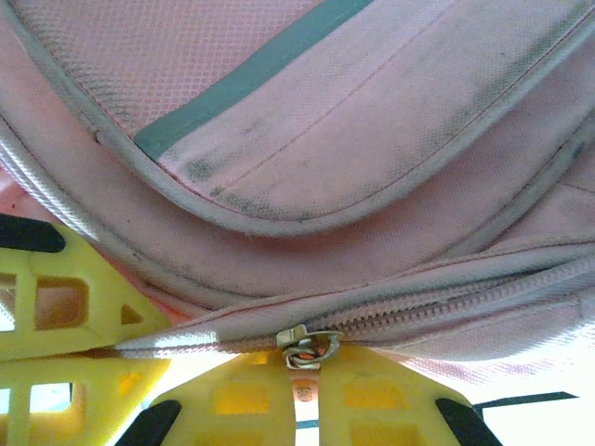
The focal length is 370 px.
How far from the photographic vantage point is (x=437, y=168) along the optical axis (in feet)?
0.339

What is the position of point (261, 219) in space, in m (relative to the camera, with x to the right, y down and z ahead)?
(-0.009, -0.002, 0.096)

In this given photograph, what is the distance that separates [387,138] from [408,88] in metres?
0.017

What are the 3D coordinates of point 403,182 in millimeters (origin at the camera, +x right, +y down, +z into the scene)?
(29, -12, 101)

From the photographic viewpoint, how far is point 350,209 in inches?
3.87

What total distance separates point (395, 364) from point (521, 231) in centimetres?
6.4

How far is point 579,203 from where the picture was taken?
0.109 meters

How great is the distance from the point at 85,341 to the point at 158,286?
29mm

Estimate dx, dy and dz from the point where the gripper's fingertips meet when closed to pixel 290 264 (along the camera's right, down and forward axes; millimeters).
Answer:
(-4, -24, 14)

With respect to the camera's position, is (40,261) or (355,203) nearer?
(40,261)

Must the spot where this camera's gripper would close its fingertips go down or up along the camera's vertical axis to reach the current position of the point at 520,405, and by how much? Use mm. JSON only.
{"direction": "down", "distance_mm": 50}

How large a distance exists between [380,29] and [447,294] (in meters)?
0.078

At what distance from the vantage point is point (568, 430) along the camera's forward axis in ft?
0.563

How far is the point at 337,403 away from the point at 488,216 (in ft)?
0.255

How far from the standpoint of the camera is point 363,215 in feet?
0.328

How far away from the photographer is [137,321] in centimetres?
8.6

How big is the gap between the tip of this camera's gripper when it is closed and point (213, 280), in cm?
3.3

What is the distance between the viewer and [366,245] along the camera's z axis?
0.360 ft

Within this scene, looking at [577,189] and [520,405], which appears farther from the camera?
[520,405]

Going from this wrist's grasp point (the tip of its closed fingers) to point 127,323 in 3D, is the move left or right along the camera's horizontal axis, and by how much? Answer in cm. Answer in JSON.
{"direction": "left", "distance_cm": 4.2}

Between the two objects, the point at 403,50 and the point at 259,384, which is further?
the point at 403,50

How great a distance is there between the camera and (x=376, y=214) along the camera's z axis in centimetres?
10.8

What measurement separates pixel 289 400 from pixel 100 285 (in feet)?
0.153

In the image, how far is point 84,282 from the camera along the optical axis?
0.076 m

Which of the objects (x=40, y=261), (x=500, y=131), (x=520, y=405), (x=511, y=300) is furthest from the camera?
(x=520, y=405)

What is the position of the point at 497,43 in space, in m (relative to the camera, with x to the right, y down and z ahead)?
(0.060, -0.055, 0.109)

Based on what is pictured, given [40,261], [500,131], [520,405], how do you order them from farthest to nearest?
[520,405] → [500,131] → [40,261]
